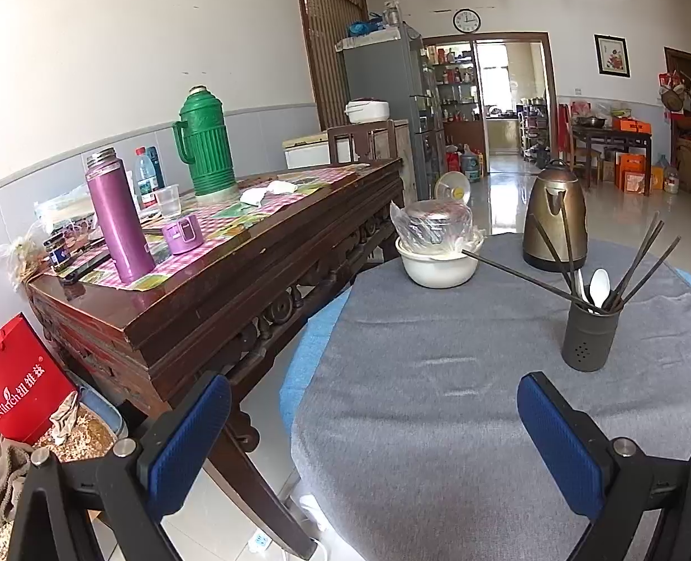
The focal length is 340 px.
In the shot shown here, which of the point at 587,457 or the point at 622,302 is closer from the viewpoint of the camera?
the point at 587,457

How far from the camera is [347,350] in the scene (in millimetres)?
546

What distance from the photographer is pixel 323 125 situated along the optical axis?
2535 millimetres

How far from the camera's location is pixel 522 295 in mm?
586

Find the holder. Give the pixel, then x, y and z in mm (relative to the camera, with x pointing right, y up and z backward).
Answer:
(591, 337), at (320, -77, -360)

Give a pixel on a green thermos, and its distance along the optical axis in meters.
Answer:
(206, 142), 0.798 meters

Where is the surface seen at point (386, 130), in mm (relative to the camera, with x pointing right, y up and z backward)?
(203, 779, -1653)

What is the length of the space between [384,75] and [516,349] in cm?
285.7

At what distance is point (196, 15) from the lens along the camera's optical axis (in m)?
1.272

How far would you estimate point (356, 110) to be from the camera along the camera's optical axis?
227.4 centimetres

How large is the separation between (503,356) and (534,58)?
466.4cm

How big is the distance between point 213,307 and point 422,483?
1.117 feet

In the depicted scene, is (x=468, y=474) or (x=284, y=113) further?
(x=284, y=113)

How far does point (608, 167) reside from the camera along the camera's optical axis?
10.245 ft

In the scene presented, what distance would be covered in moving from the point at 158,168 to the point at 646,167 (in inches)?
173.72

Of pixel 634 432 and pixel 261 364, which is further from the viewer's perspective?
pixel 261 364

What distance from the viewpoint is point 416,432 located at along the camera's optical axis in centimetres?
37.6

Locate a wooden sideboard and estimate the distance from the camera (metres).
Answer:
[216, 284], 0.443 metres

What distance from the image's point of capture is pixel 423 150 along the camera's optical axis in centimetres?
285.2

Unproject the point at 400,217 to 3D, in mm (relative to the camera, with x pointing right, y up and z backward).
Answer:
(105, 121, -650)
